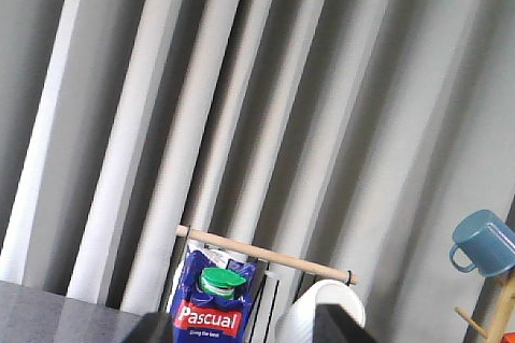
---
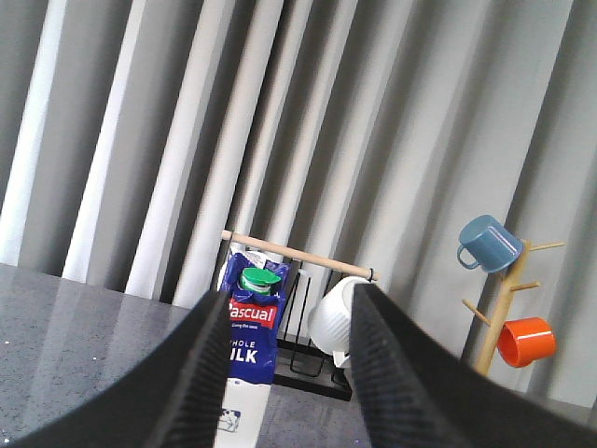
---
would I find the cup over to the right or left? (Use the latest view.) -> right
